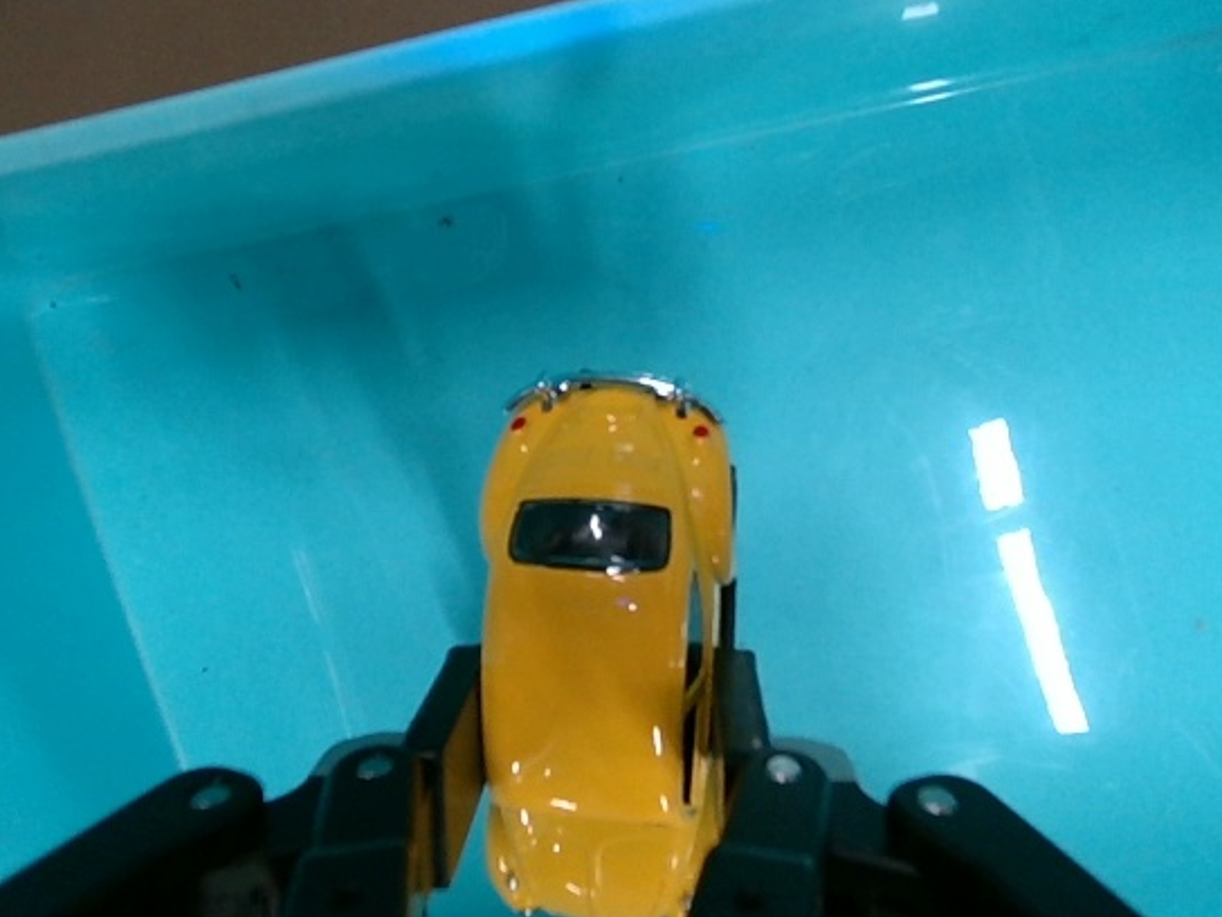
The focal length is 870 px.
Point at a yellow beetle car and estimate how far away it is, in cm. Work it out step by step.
Pixel: (605, 520)
Edge pixels: (484, 646), (713, 646)
Apparent size = 713 - 484 = 229 px
Actual size ≈ 3.8 cm
Depth = focal length · actual size / apparent size = 870 · 3.8 / 229 = 14.4 cm
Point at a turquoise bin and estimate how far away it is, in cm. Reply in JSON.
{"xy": [985, 198], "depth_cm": 18.7}
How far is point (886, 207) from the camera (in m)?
0.189
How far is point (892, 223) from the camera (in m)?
0.189
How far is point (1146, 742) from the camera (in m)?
0.212
